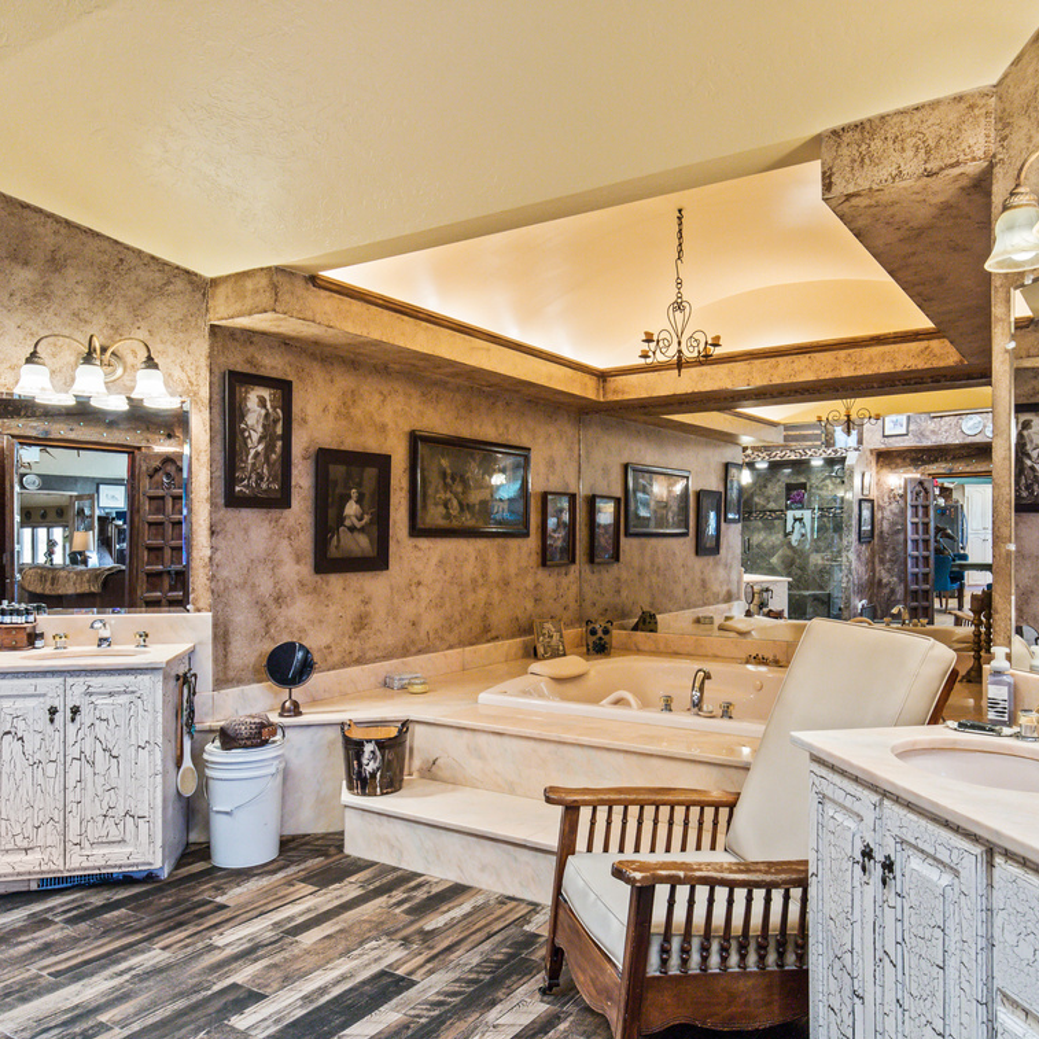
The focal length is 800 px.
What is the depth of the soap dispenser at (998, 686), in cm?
206.6
